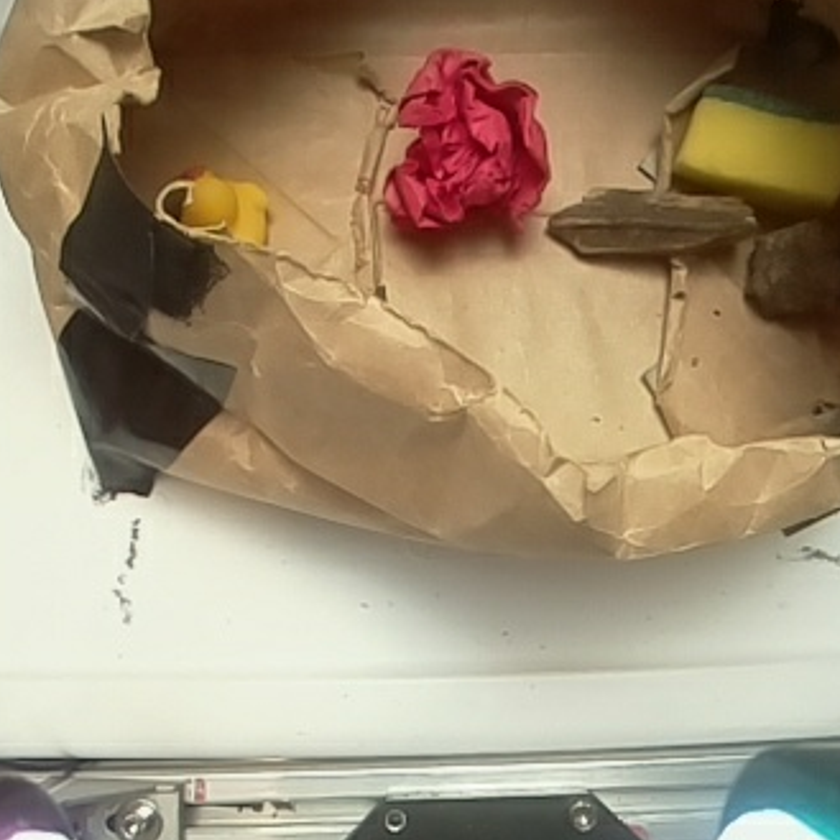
Input: Ignore everything else; how wide is the red wad?
A. 2.1 cm
B. 8.9 cm
C. 4.4 cm
Output: C
Input: Where along the depth axis is the sponge, counting from the camera?
A. 57.4 cm
B. 26.6 cm
C. 12.3 cm
D. 5.7 cm
Output: B
